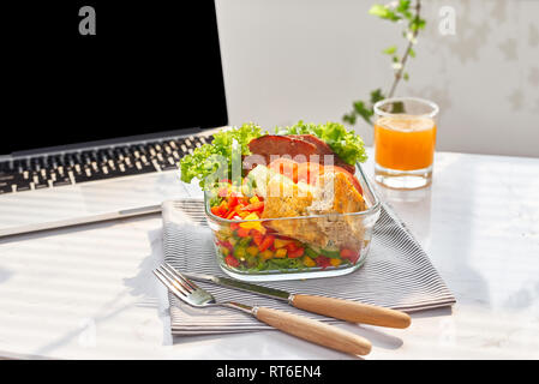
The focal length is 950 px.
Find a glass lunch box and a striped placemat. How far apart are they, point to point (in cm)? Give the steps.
Glass lunch box: at (299, 250), depth: about 83.0 cm
Striped placemat: at (369, 283), depth: about 83.6 cm
Difference across the image: about 6.8 cm
Depth difference = 83.6 - 83.0 = 0.6 cm
Total distance = sqrt(difference across the image^2 + depth difference^2) = sqrt(6.8^2 + 0.6^2) = 6.8 cm
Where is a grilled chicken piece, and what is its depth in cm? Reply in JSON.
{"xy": [316, 204], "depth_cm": 82.0}
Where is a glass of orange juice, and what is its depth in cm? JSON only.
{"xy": [405, 142], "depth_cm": 99.9}
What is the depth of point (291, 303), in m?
0.806
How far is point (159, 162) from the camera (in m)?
1.075
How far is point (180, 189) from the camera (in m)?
1.014
